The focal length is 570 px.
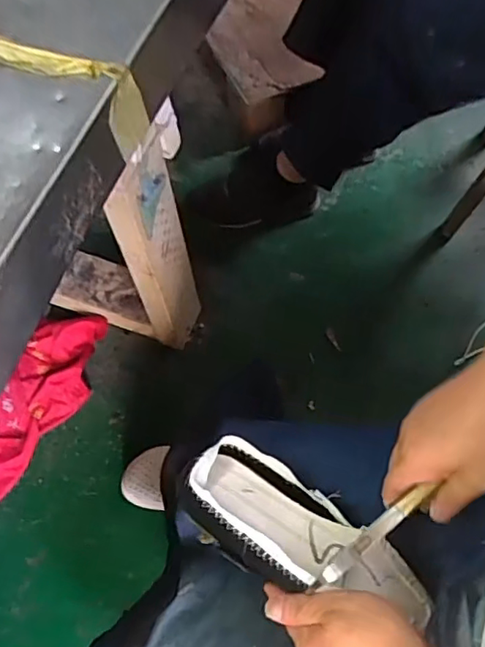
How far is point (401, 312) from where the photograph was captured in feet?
3.856

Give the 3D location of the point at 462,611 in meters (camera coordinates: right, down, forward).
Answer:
(0.162, 0.211, 0.372)

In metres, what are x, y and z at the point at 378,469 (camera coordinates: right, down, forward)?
(0.117, 0.126, 0.467)

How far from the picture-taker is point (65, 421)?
3.585 ft

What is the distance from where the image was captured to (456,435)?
35.3 centimetres

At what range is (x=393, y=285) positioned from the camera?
1215mm

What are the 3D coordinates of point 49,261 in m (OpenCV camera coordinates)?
(-0.130, -0.035, 0.430)

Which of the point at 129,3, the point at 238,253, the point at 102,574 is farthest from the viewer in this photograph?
the point at 238,253

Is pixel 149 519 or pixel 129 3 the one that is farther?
pixel 149 519

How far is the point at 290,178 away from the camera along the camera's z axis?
1144 millimetres

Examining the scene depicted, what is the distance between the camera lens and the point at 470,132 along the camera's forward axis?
134.7 centimetres

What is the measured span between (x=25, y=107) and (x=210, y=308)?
72.6 cm

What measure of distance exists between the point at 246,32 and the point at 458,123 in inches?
19.60

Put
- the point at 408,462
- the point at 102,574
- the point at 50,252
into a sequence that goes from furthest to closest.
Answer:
the point at 102,574, the point at 50,252, the point at 408,462

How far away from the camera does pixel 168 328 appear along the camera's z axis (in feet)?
3.445

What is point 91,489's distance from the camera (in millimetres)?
1024

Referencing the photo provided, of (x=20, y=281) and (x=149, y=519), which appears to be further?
(x=149, y=519)

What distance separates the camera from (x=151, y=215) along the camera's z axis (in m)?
0.840

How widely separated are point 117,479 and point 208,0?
0.726 meters

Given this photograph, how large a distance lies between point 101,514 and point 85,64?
0.752 meters

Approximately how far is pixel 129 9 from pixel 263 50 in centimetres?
98.0

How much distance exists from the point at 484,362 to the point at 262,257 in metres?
0.893

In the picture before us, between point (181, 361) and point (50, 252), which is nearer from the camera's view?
point (50, 252)
